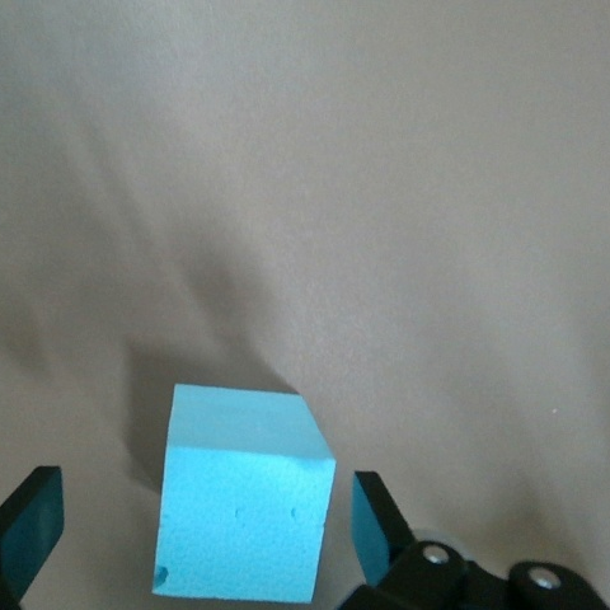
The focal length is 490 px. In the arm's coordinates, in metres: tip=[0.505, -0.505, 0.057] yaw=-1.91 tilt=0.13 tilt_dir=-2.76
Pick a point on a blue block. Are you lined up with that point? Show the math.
Blue block: at (250, 464)
Spot straight below the gripper: (208, 496)
Gap right in the picture ≈ 0.015 m
Gap up in the picture ≈ 0.013 m
Picture right, in the arm's axes = (cos(yaw), sin(yaw)) = (cos(-1.91), sin(-1.91)) = (-0.333, -0.943)
Picture up, in the arm's axes = (-sin(yaw), cos(yaw)) = (0.943, -0.333)
Move = gap right × picture right + gap up × picture up = 0.015 × (-0.333, -0.943) + 0.013 × (0.943, -0.333) = (0.007, -0.018) m
Target = tip + move = (0.505, -0.505) + (0.007, -0.018) = (0.512, -0.523) m
Distance to move = √(0.007² + (-0.018)²) = 0.019 m
Lined up (within 0.02 m)? 0.019 < 0.02, so yes
